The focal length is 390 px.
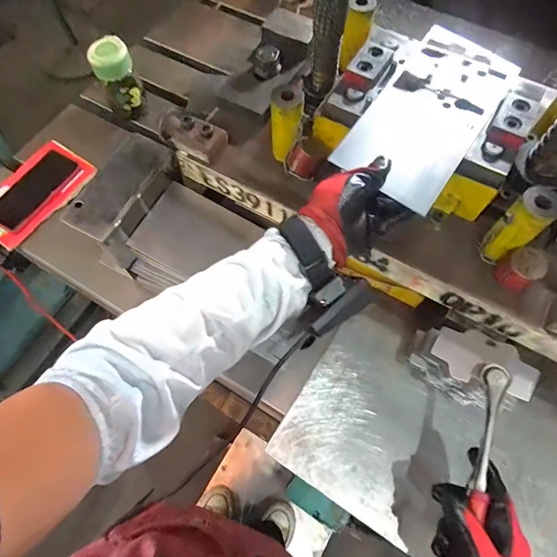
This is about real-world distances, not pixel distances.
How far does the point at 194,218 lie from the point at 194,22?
0.464 m

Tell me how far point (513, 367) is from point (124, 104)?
29.84 inches

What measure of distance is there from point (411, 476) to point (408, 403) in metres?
0.090

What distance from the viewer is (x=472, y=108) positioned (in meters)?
0.459

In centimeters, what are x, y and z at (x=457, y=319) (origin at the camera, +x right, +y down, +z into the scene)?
(22.8, 5.2, 49.7)

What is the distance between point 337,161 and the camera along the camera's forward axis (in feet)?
1.435

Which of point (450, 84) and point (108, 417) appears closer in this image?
point (108, 417)

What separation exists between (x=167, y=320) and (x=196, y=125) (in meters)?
0.321

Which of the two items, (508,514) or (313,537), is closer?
(508,514)

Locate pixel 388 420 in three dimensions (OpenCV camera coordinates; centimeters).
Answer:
(14.9, 19.3, 53.1)

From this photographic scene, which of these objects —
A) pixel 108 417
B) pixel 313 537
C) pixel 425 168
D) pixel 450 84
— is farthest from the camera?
pixel 313 537

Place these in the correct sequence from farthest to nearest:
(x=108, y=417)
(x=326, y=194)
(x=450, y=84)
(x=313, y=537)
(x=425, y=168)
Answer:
(x=313, y=537), (x=450, y=84), (x=425, y=168), (x=326, y=194), (x=108, y=417)

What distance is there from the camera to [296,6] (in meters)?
0.637

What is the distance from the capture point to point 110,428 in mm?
254

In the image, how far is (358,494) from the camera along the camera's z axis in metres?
0.494

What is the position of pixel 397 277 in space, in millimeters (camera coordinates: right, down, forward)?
(153, -1, 505)

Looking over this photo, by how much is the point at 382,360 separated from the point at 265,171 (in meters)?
0.313

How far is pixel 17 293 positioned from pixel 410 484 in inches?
48.11

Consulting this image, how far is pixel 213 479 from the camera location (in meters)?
1.265

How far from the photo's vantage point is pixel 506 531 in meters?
0.363

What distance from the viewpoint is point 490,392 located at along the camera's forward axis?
414mm

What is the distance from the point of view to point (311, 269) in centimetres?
35.4
